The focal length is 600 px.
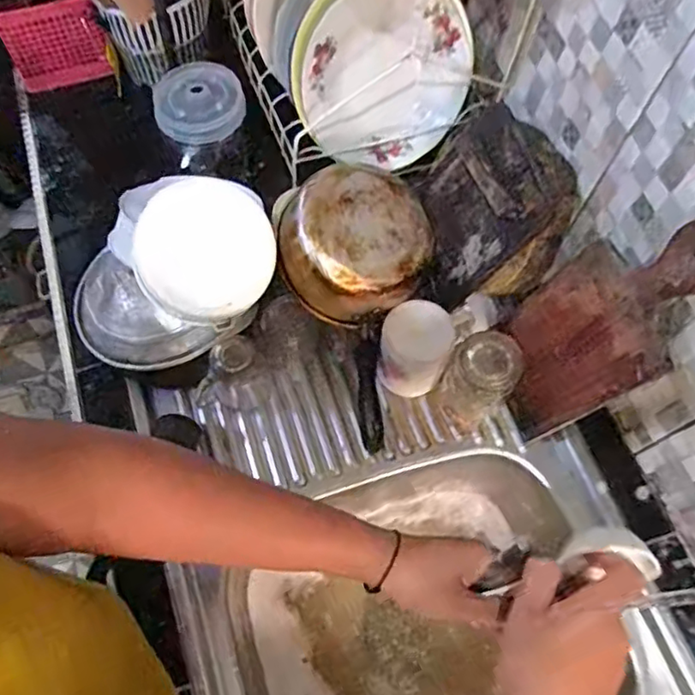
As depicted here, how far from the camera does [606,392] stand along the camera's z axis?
62.5 cm

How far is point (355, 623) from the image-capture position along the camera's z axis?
0.753m

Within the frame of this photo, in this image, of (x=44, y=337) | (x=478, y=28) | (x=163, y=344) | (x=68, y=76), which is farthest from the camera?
(x=44, y=337)

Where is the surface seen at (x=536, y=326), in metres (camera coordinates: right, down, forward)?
(0.211, -0.023, 0.709)

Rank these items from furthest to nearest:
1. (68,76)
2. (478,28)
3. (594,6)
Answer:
(68,76), (478,28), (594,6)

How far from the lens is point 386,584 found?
1.477 feet

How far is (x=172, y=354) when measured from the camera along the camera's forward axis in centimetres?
70.1

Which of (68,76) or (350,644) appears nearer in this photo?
(350,644)

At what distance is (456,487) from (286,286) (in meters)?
0.362

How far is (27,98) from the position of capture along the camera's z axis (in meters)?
1.010

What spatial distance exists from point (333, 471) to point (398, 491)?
12.7cm

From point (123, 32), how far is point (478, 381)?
0.716 meters

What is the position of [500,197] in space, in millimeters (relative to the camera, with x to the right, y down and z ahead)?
(157, -155, 656)

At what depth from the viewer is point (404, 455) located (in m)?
0.718

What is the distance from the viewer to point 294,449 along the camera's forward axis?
735 mm

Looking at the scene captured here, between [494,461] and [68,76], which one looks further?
[68,76]

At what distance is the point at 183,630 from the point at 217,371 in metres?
0.288

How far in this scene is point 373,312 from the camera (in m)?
0.703

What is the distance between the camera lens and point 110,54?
935mm

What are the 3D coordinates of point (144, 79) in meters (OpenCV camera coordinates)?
(-0.324, -0.424, 0.960)

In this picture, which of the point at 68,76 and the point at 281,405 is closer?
the point at 281,405

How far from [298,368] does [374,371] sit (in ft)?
0.298

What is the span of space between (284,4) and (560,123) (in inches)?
15.60
